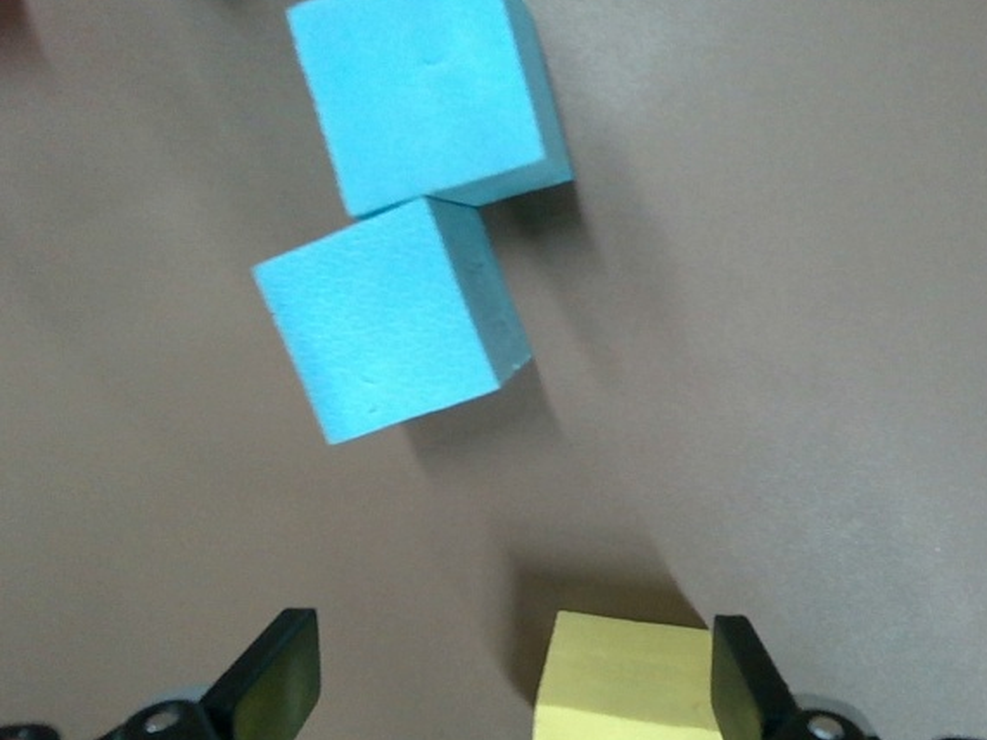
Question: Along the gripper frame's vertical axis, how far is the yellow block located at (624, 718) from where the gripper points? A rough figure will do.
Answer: 5 cm down

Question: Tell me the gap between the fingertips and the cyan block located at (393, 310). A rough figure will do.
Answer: around 10 cm

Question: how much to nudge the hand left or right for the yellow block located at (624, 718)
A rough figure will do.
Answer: 3 cm right

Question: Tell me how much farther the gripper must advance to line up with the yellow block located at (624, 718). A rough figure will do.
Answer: around 5 cm

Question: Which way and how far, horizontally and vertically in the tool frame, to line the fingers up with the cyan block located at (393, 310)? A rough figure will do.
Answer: 4 cm left, then 8 cm up

